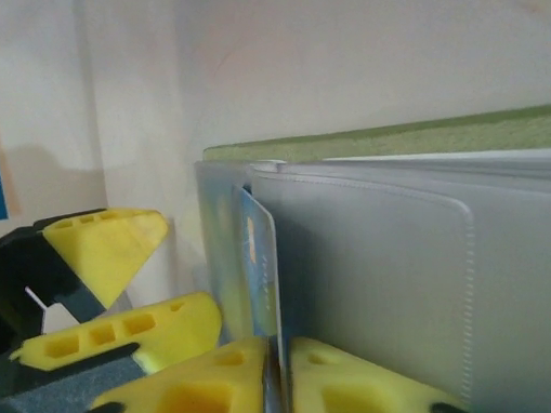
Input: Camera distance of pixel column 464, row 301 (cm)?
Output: 6.4
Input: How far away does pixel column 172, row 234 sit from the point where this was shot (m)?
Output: 0.251
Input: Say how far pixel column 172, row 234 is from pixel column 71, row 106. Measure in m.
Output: 0.421
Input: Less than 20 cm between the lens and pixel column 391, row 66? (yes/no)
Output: yes
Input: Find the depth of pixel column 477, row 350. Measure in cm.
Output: 6.3
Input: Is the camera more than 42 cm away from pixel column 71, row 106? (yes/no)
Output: yes
